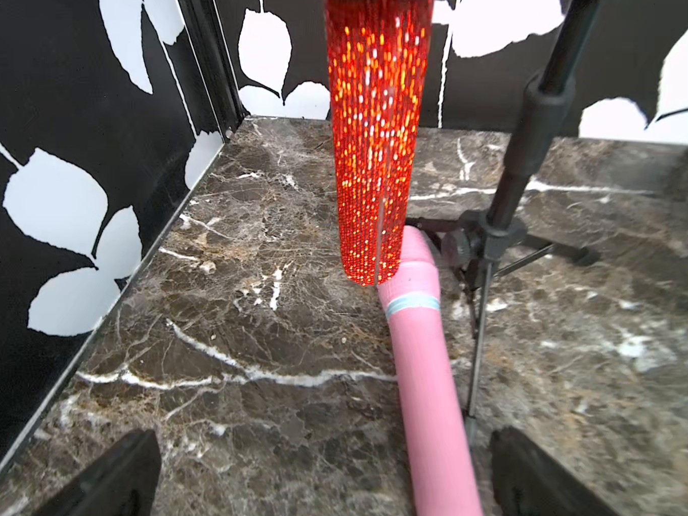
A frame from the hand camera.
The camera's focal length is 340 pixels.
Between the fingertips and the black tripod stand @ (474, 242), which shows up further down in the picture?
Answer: The fingertips are further down in the picture.
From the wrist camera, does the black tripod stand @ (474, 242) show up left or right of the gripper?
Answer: Going by the photo, right.
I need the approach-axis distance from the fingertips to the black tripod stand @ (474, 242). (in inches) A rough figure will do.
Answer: 5 in ahead.
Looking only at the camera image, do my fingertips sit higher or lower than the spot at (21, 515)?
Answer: The fingertips are higher in the camera image.
